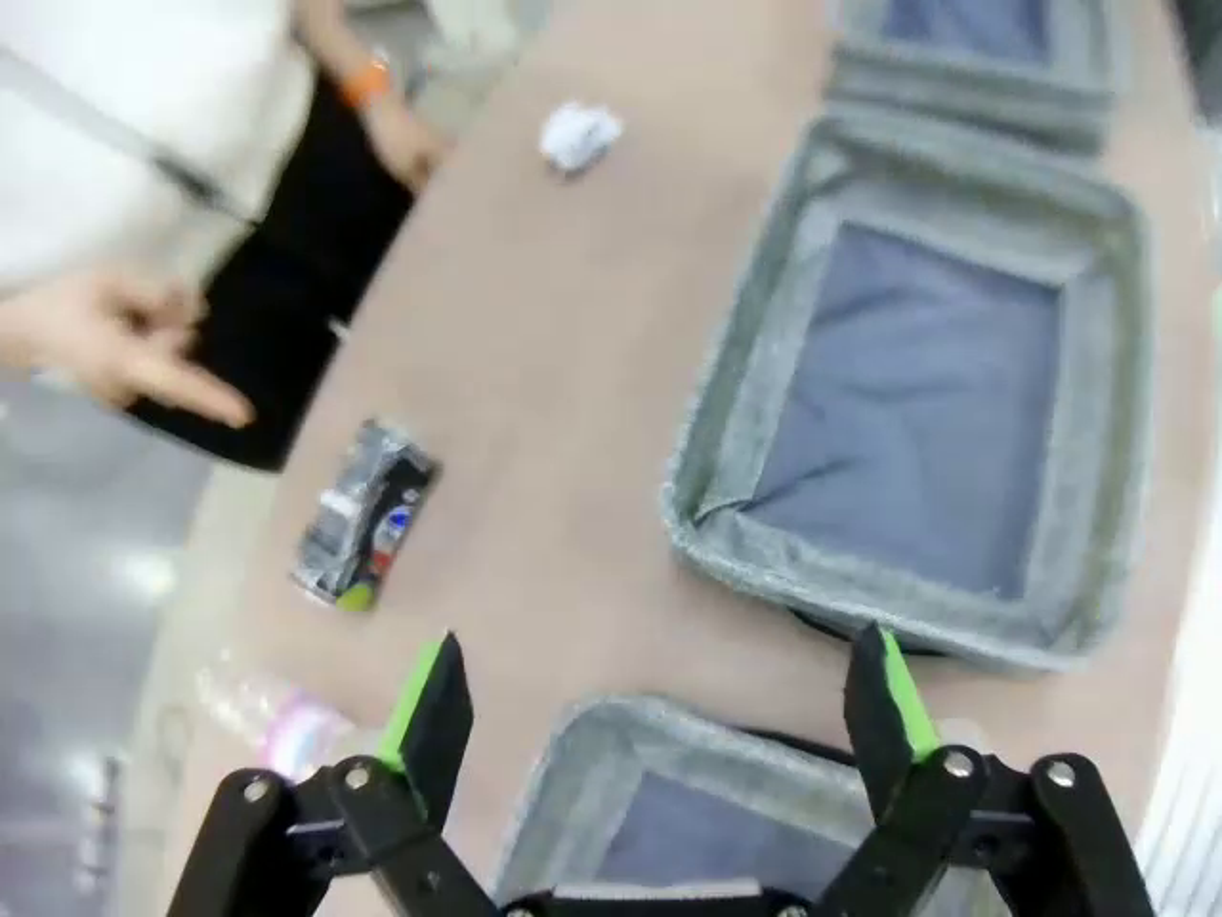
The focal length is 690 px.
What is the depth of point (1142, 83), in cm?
40.7
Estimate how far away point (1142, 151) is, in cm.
38.8
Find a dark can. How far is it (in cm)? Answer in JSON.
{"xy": [365, 516], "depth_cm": 38.5}
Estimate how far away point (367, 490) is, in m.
0.383
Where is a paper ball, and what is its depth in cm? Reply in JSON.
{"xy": [577, 136], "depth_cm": 46.3}
